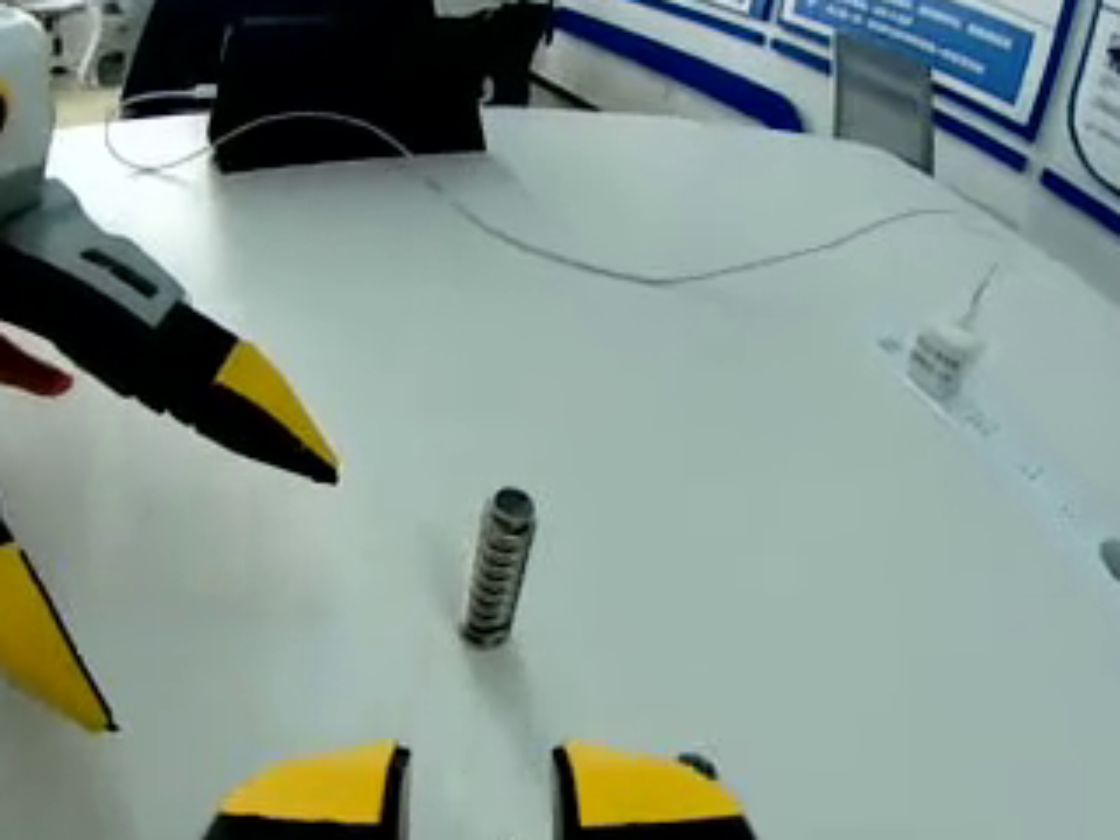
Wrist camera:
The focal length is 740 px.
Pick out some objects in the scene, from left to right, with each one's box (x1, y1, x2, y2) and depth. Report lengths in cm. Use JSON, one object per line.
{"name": "black laptop", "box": [206, 18, 486, 172], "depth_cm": 49.8}
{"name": "metal spring", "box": [462, 486, 536, 648], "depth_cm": 18.8}
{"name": "gray mesh chair", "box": [833, 32, 934, 175], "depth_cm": 164.2}
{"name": "white power adapter", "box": [906, 266, 998, 402], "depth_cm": 37.0}

